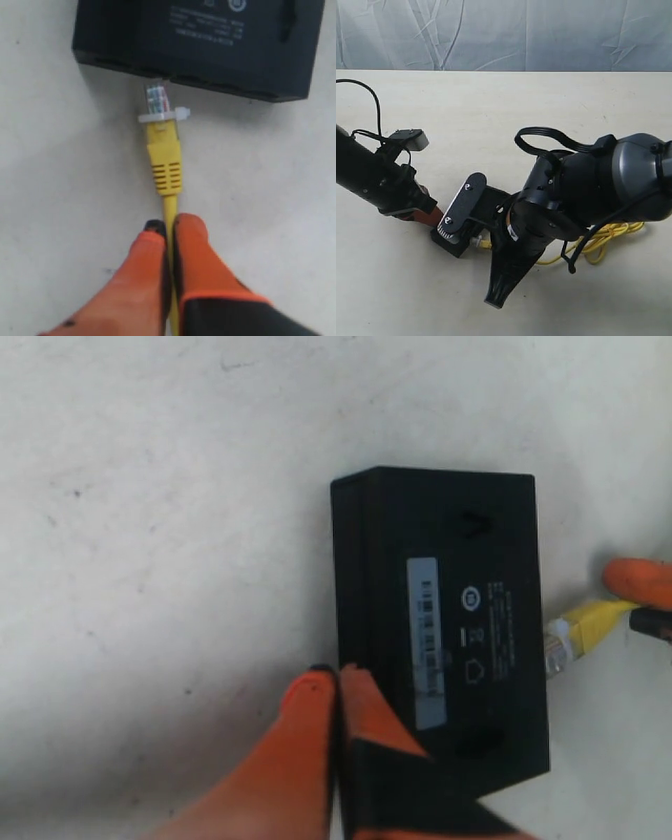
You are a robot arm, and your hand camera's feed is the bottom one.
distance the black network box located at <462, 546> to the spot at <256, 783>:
3.1 inches
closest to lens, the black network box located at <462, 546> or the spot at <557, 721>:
The black network box located at <462, 546>
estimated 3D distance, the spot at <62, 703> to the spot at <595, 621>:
6.3 inches
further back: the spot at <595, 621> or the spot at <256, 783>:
The spot at <595, 621>
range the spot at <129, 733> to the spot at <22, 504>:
2.0 inches
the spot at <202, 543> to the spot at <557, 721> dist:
5.4 inches
